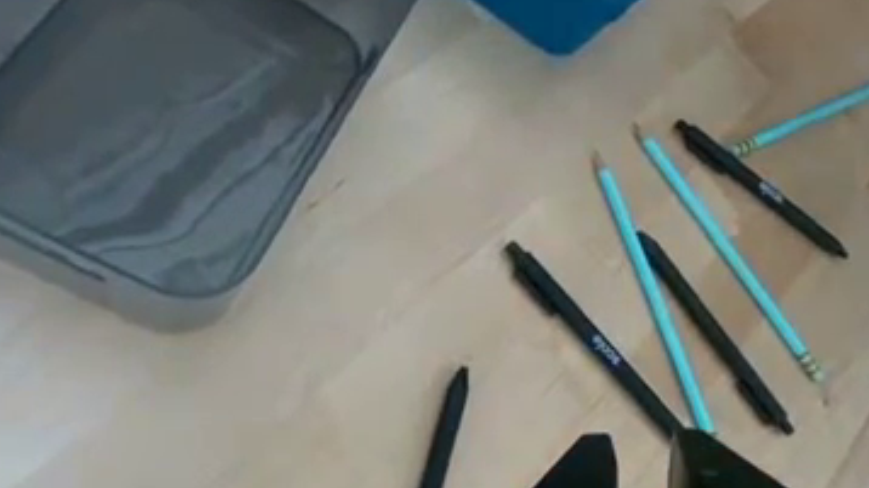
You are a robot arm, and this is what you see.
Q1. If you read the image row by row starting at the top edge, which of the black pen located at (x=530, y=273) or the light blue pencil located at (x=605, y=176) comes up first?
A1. the light blue pencil

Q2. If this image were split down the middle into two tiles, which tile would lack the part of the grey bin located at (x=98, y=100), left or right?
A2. right

